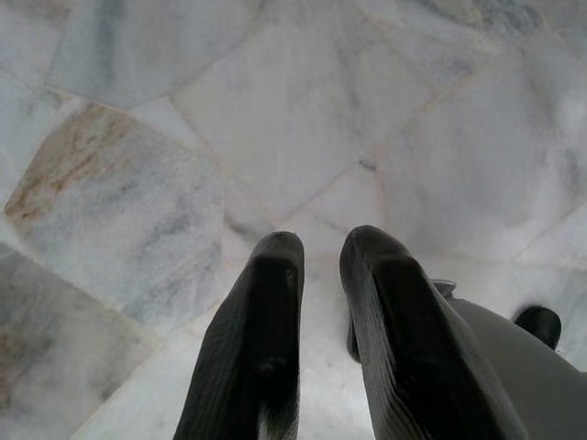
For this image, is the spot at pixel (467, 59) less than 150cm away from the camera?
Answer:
Yes
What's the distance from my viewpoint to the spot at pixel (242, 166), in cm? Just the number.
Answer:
69.2
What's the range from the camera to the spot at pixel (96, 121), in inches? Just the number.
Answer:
27.8
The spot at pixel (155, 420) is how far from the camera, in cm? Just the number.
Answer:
68.0
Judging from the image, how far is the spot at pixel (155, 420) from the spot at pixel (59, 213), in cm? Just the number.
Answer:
42.5
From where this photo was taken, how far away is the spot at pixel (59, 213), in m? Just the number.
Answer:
0.701
